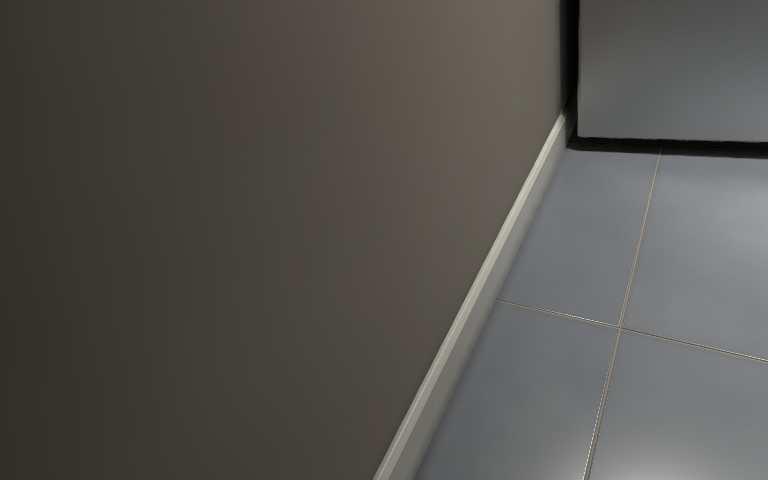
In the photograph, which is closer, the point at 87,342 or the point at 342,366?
the point at 87,342

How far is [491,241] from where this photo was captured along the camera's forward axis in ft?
2.854

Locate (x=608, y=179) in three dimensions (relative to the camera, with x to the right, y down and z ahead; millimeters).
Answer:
(550, -148, 1090)

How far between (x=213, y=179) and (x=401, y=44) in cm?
28.9

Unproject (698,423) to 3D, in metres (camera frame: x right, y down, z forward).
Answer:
(0.454, 0.265, 0.642)

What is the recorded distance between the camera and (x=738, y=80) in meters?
0.926

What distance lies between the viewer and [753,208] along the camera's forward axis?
0.907m

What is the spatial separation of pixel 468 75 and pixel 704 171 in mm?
715

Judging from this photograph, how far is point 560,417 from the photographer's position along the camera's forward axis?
69.9cm

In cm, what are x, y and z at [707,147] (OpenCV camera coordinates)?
(79.0, -22.6, 108.6)

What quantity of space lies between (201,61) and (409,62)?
0.924 ft

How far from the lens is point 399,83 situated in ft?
1.672

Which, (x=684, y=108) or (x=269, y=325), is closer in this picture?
(x=269, y=325)

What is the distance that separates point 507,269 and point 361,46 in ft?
2.066

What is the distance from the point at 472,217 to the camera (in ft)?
2.511

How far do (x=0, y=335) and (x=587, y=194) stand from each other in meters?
1.096

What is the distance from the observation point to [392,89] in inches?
19.67

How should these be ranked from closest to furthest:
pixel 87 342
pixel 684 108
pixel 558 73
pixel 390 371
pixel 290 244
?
pixel 87 342 < pixel 290 244 < pixel 390 371 < pixel 684 108 < pixel 558 73

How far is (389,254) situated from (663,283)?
59.0 cm

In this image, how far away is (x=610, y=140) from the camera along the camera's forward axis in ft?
3.960

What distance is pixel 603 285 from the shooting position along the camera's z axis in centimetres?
86.2

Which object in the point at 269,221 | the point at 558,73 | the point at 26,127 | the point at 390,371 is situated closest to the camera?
the point at 26,127

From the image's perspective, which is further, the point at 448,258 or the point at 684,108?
the point at 684,108
